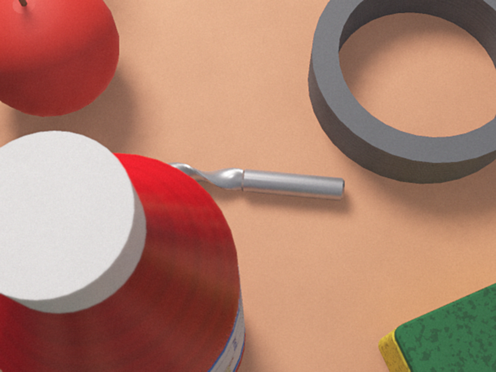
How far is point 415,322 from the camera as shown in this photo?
0.22 m

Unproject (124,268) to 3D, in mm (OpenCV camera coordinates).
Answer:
(-22, 14, 115)

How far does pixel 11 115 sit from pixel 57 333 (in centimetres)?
19.1

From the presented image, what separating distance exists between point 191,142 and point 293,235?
6.1 centimetres

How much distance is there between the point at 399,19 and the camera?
0.31 meters

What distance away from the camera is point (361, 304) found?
0.866 feet

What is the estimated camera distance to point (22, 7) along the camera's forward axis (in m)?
0.25

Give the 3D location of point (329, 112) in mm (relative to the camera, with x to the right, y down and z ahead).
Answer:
(34, -30, 272)

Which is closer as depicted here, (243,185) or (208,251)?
(208,251)

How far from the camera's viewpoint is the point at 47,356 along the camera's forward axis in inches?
5.26

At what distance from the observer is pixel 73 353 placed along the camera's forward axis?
132mm

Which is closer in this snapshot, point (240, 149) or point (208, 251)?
point (208, 251)

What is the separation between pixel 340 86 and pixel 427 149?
44 mm

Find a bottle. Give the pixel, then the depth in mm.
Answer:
[94,249], 108 mm

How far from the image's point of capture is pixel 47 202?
111mm

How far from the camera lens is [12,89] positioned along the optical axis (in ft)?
0.84

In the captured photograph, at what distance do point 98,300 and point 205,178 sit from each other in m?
0.16

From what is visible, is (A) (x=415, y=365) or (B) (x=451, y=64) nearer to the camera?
(A) (x=415, y=365)
